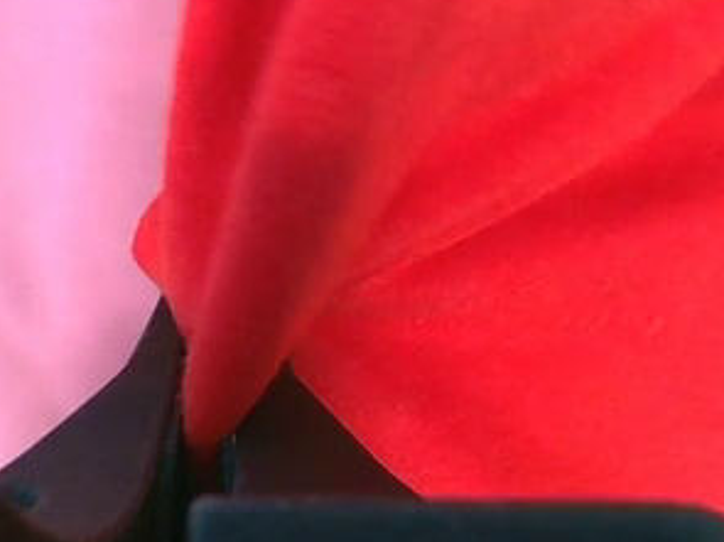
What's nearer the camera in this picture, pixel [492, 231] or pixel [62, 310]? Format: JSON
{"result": "pixel [492, 231]"}

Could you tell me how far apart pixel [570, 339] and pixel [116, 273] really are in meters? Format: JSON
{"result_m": 0.082}

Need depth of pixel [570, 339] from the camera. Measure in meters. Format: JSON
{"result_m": 0.169}

